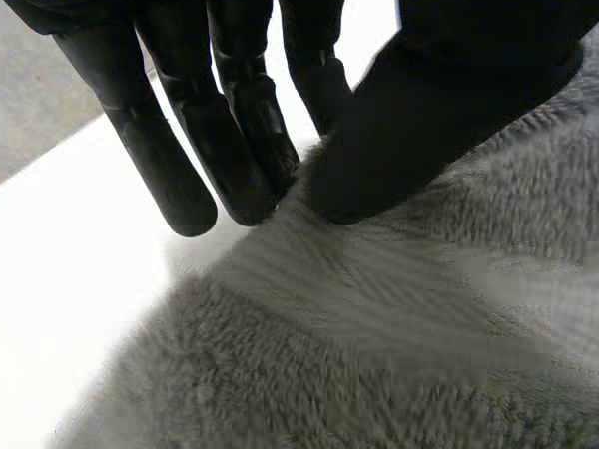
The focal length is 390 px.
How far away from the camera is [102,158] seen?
36.4 centimetres

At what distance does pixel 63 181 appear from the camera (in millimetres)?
367

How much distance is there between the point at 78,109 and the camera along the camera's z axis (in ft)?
1.54

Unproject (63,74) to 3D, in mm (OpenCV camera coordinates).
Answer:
(-272, -173, 448)

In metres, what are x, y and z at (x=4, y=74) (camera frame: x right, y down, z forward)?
(-0.323, -0.164, 0.424)

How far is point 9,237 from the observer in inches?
12.80

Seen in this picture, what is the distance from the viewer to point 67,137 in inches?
18.71

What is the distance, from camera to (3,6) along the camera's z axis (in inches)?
15.79

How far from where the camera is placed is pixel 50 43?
430mm

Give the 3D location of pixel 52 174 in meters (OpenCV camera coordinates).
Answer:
(-0.254, -0.052, 0.398)

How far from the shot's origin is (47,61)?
17.15 inches

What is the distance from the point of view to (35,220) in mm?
328
